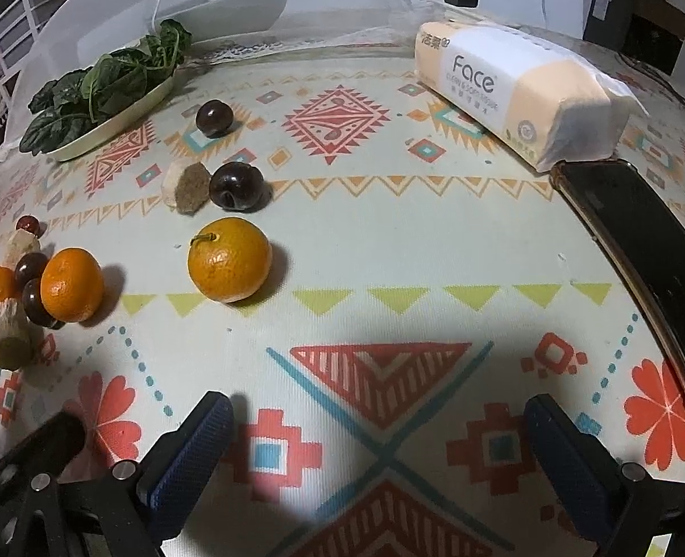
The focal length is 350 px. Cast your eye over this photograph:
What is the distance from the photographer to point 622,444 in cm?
8.9

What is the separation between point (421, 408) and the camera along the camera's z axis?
111 mm

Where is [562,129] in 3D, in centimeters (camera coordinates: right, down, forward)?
(11.3, -8.1, 14.5)

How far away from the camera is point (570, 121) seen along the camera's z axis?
141mm

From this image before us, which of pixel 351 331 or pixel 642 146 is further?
pixel 642 146

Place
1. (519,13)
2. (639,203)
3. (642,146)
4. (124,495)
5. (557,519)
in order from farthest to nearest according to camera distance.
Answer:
(519,13) → (642,146) → (639,203) → (557,519) → (124,495)

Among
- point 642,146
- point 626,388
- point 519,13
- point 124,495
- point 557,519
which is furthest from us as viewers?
point 519,13

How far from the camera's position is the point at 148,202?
190 millimetres

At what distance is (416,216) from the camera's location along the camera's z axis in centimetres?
16.1

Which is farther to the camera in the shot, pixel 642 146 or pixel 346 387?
pixel 642 146

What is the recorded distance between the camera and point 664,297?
10.9 centimetres

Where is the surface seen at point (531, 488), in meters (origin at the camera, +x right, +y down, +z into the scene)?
(0.062, 0.070, 0.089)

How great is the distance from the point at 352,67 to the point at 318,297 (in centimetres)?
24.3

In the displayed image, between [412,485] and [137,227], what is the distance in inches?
7.47

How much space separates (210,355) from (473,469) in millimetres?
105

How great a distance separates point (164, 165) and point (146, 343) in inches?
5.38

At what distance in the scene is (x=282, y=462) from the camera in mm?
104

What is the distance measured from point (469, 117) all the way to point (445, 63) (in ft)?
0.140

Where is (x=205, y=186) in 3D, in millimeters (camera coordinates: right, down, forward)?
(-75, -50, 176)

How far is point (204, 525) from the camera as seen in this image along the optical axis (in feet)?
0.300

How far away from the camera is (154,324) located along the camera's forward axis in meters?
0.140

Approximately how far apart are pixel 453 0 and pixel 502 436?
1.795 feet

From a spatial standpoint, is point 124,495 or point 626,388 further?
point 626,388
